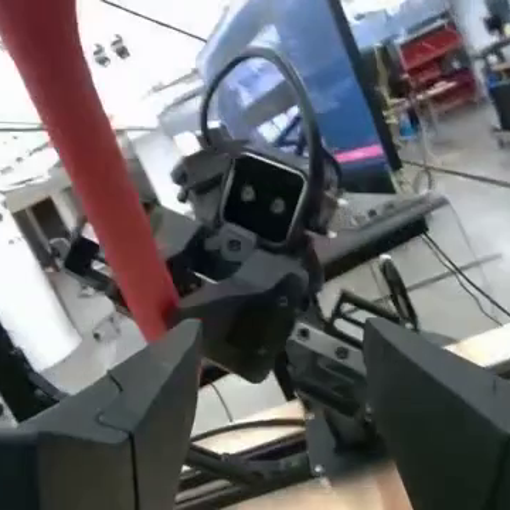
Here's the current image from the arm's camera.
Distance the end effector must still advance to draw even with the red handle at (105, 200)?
Looks like 5.2 centimetres.
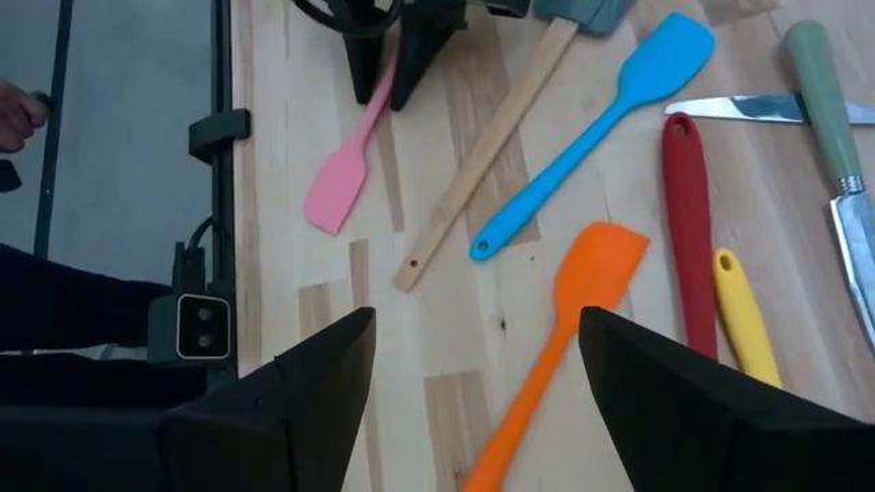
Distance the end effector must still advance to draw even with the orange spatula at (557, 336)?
Looks like 13.3 centimetres.
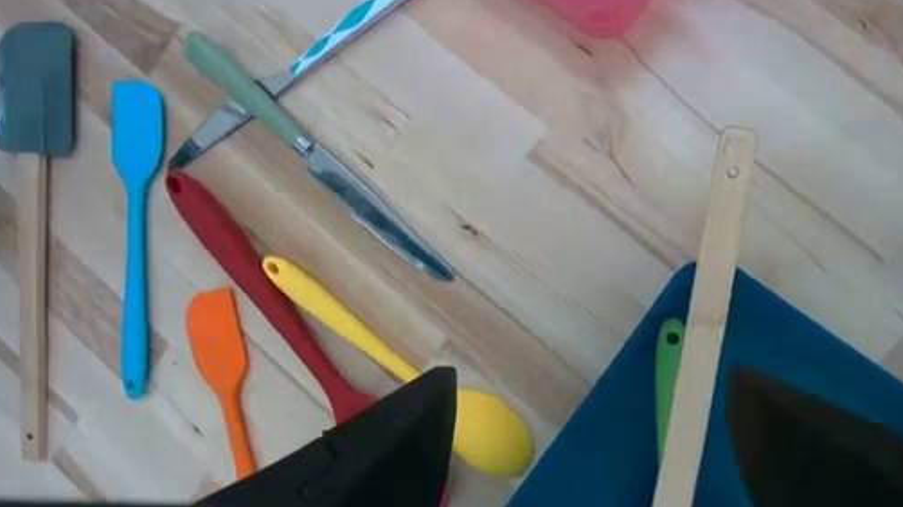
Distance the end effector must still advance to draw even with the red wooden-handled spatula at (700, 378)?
Looks like 13.2 centimetres.
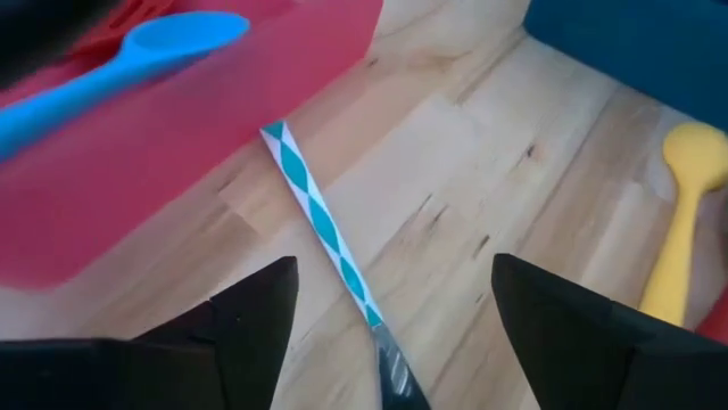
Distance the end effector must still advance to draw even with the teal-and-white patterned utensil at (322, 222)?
Looks like 6.4 centimetres.
